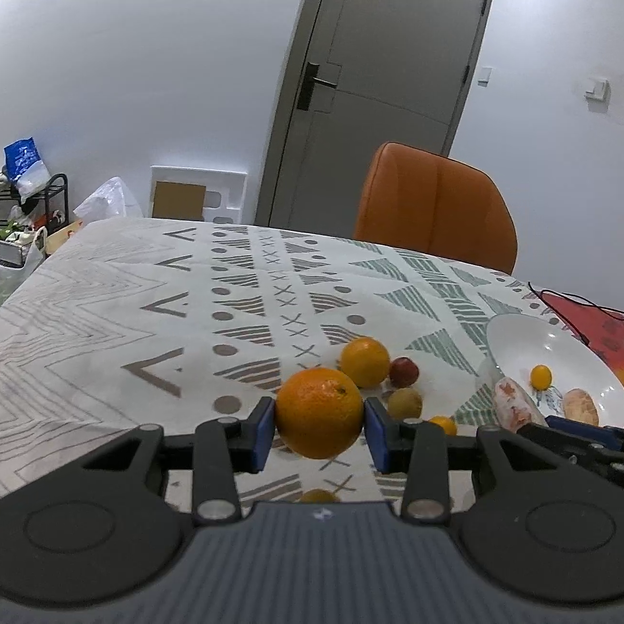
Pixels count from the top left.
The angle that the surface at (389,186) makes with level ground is 61 degrees.
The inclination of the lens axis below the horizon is 32 degrees.
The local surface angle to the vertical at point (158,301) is 90 degrees.
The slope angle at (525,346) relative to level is 36 degrees.
